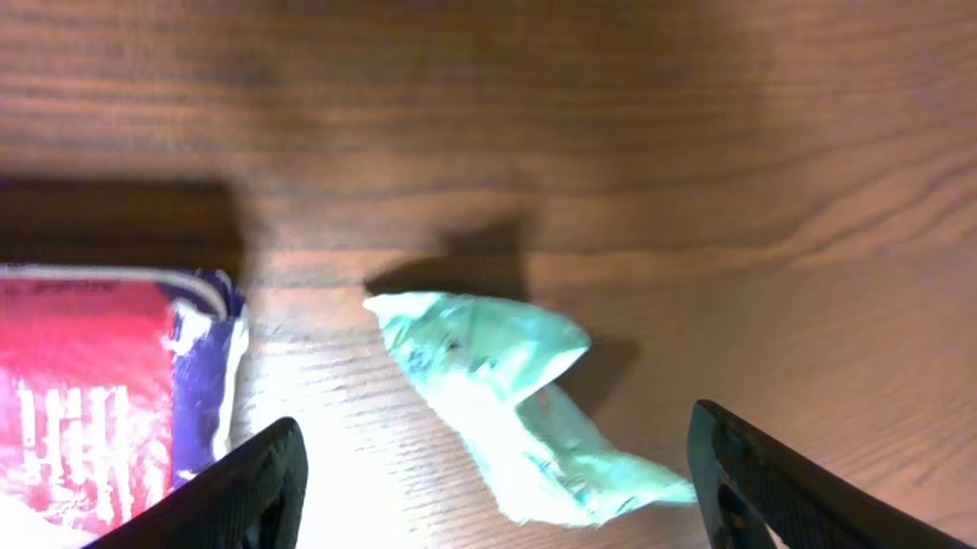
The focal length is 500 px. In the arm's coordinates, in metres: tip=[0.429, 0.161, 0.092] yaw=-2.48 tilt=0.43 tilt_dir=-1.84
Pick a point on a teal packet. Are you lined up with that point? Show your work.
Teal packet: at (483, 349)
Going straight down, the gripper lands at: (401, 331)
Gap right in the image ~ 0.022 m
Gap up in the image ~ -0.002 m
Image right, in the arm's axes = (cos(yaw), sin(yaw)) = (cos(-2.48), sin(-2.48)) = (-0.789, -0.614)
Image up, in the arm's axes = (-sin(yaw), cos(yaw)) = (0.614, -0.789)
Move = gap right * image right + gap up * image up = 0.022 * (-0.789, -0.614) + (-0.002) * (0.614, -0.789) = (-0.019, -0.012) m
Goal = tip + move = (0.429, 0.161) + (-0.019, -0.012) = (0.410, 0.149) m
Distance to move = sqrt((-0.019)**2 + (-0.012)**2) = 0.022 m
Lined up (within 0.02 m)? 0.022 >= 0.02, so no
